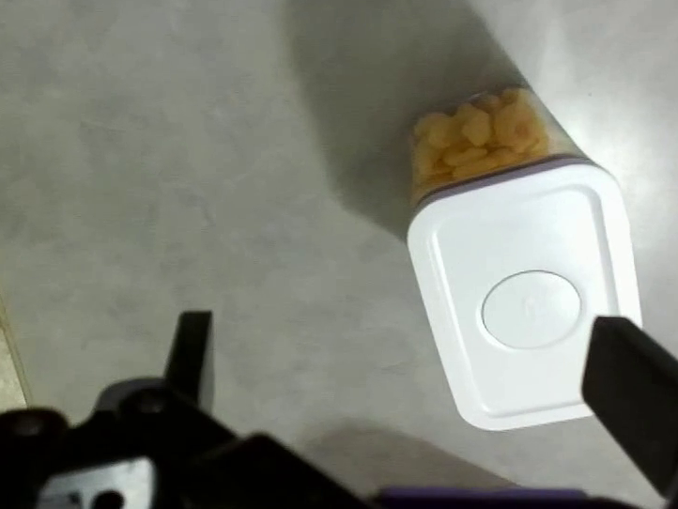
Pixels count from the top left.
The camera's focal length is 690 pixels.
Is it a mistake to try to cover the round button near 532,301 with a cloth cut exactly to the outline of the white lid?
no

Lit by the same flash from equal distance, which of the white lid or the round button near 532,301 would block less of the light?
the round button

